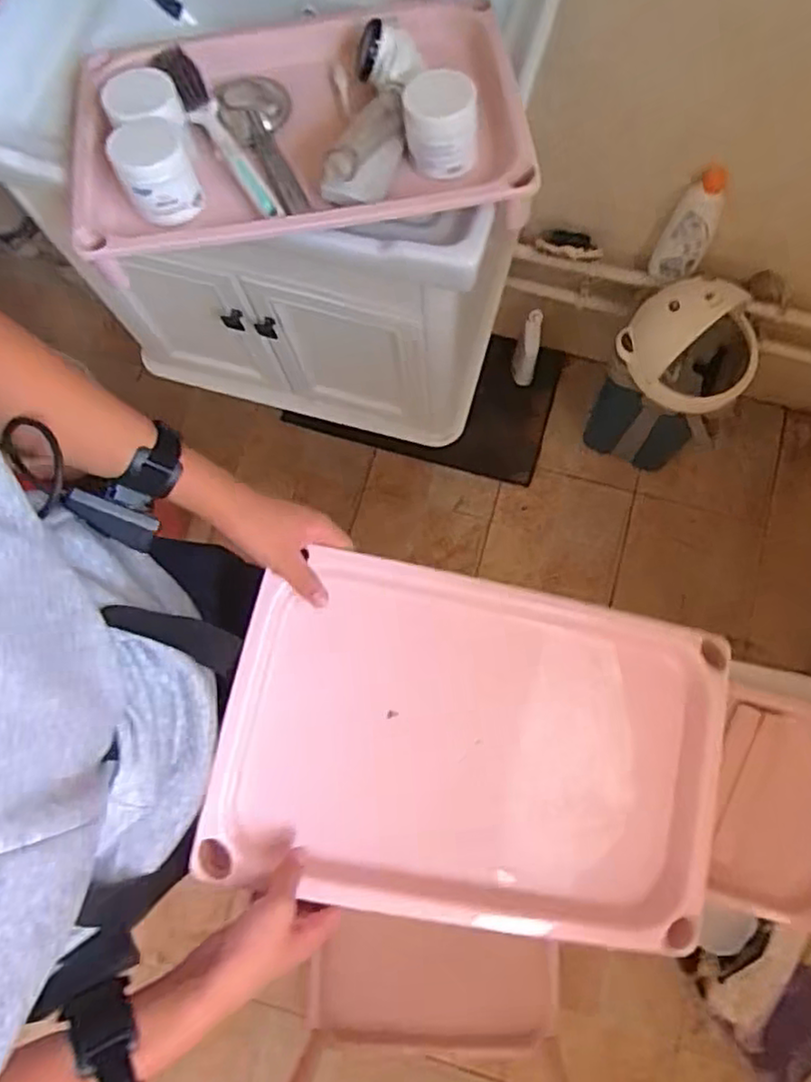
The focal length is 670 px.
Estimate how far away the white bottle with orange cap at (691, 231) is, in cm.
110.8
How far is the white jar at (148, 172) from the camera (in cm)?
63.3
